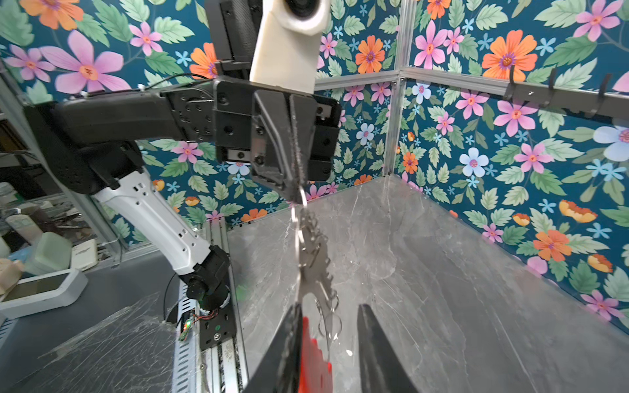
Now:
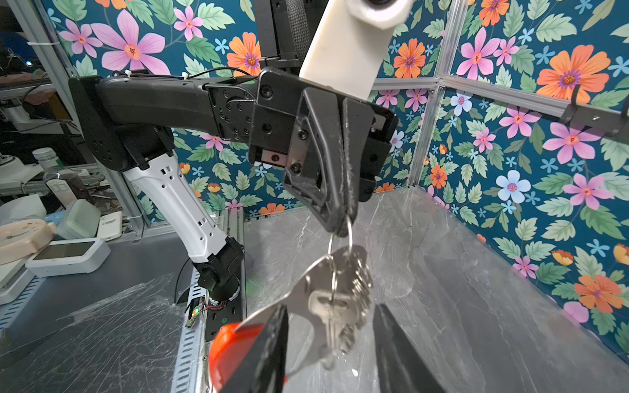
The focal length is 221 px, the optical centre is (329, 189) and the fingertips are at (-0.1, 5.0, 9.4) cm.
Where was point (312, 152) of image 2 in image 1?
[270, 144]
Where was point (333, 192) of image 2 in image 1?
[287, 170]
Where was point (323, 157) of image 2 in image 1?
[277, 145]
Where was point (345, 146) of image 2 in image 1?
[294, 134]
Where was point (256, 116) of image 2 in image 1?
[217, 120]
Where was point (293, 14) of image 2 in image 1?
[242, 24]
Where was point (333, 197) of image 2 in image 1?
[287, 174]
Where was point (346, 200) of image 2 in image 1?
[297, 174]
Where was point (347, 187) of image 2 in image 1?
[297, 164]
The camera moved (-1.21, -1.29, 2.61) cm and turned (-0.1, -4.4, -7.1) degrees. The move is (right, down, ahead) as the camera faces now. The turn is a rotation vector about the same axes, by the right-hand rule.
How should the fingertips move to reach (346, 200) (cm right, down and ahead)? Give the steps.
In image 1: (297, 174)
Lens distortion: small, but non-square pixels can throw off triangulation
Estimated depth: about 9.4 cm
Right of the camera = (x - centre x) * depth / focal length = (346 - 329) * 9.4 / 221 = 0.7 cm
Down from the camera = (y - centre y) * depth / focal length = (200 - 189) * 9.4 / 221 = 0.5 cm
From the fingertips = (right, down, depth) - fingertips = (0.7, 0.5, 9.4) - (-0.1, 5.0, 9.4) = (0.8, -4.5, 0.0) cm
Between the fingers? no
